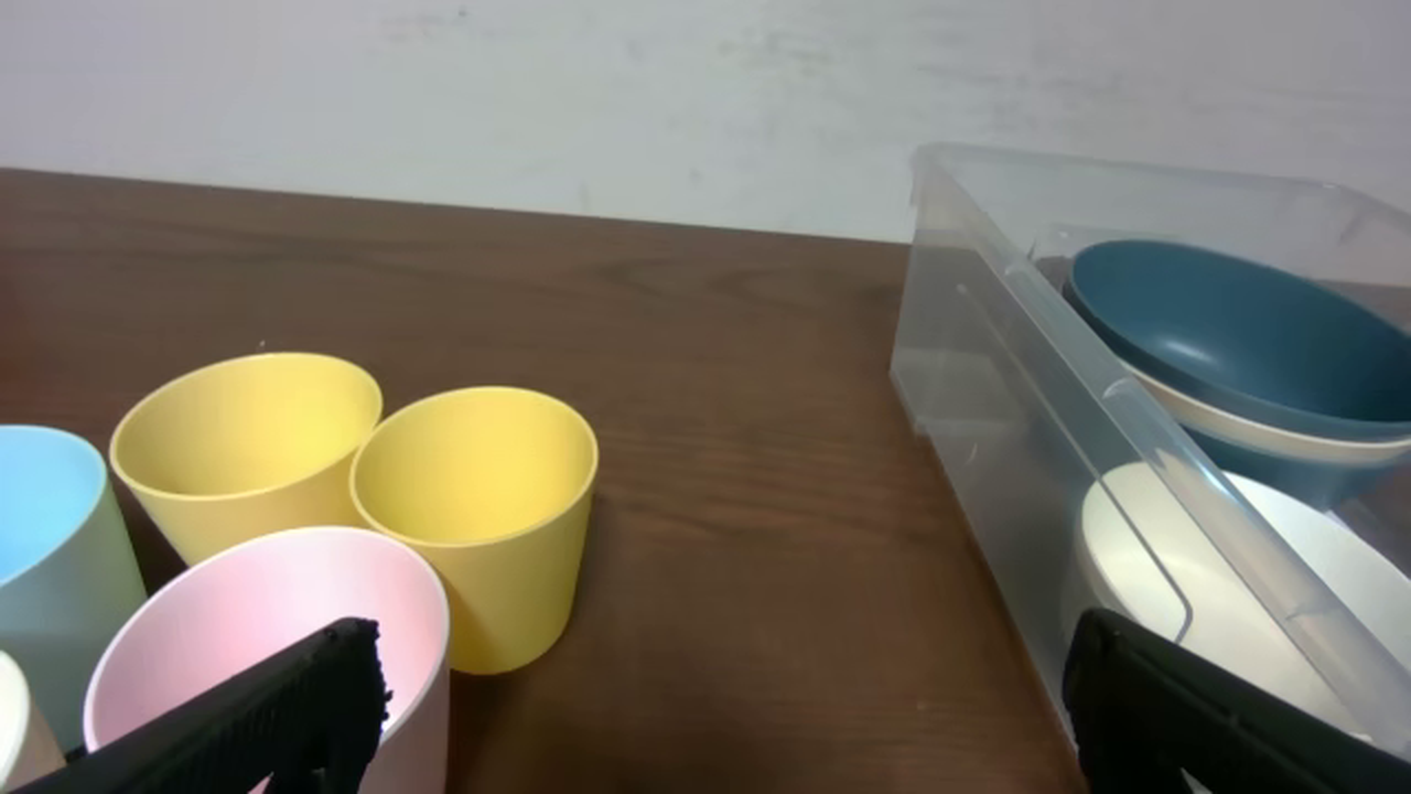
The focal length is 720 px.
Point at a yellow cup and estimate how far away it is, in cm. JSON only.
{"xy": [477, 464], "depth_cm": 27.4}
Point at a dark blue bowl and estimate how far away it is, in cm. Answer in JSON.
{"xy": [1231, 329], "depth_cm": 40.5}
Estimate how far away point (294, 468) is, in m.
0.28
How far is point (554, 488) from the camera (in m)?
0.27
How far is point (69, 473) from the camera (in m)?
0.22
